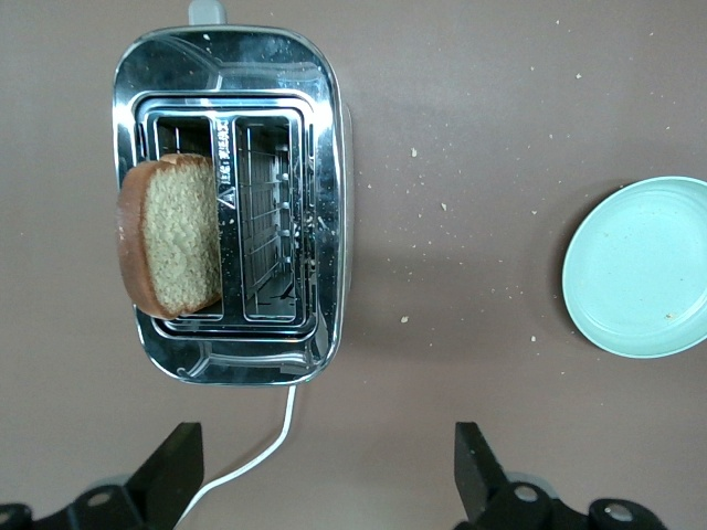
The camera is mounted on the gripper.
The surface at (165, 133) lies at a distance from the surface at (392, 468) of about 46 centimetres.
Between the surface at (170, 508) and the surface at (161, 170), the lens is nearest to the surface at (170, 508).
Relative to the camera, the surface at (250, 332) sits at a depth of 30 centimetres.
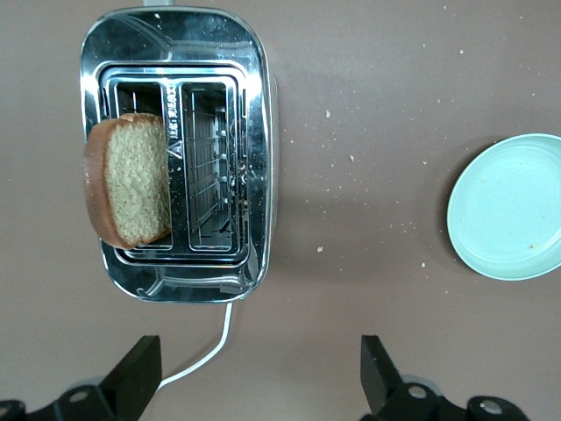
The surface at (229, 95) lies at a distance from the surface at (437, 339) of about 47 centimetres.
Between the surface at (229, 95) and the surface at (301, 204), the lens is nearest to the surface at (229, 95).
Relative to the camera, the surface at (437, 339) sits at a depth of 52 centimetres.
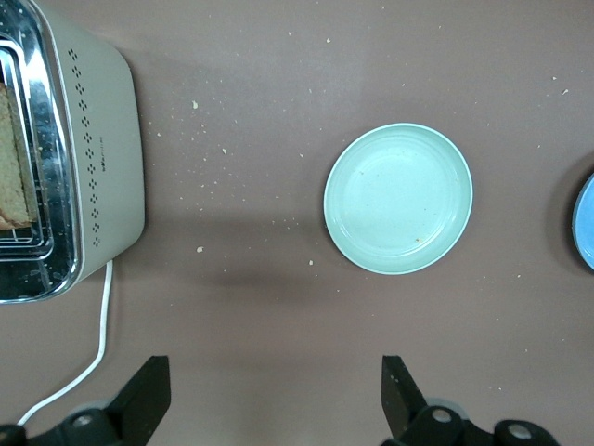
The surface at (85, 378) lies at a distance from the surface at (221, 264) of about 26 centimetres.
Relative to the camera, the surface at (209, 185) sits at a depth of 46 centimetres.
